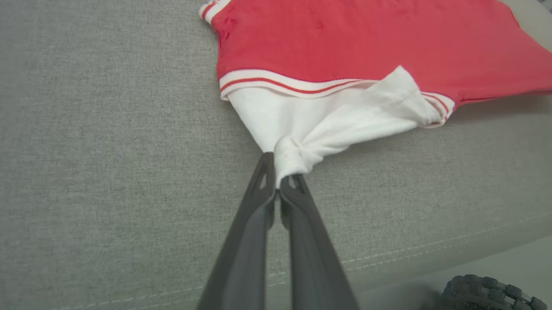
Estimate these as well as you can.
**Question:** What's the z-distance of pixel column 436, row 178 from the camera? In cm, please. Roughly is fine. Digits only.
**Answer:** 20

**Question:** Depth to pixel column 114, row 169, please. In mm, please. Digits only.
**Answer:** 140

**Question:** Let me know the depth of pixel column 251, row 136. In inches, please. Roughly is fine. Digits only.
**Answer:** 7

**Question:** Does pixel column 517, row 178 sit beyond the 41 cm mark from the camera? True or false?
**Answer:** false

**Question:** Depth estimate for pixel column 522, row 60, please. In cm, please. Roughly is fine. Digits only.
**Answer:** 29

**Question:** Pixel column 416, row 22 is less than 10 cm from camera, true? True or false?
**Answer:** false

